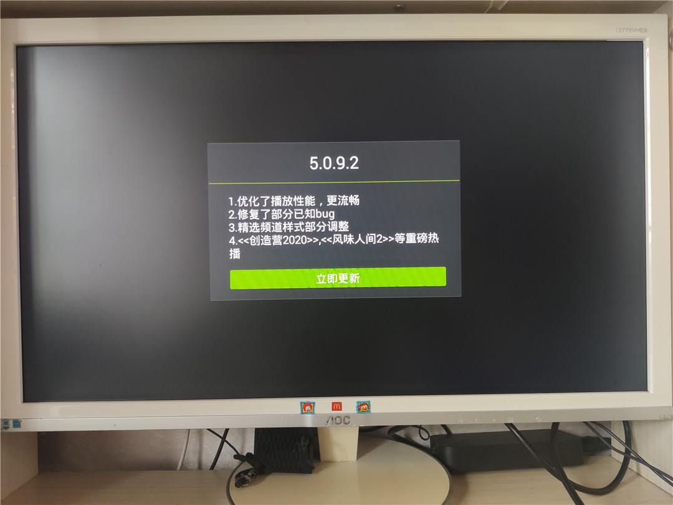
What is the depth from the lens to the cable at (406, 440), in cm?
58.7
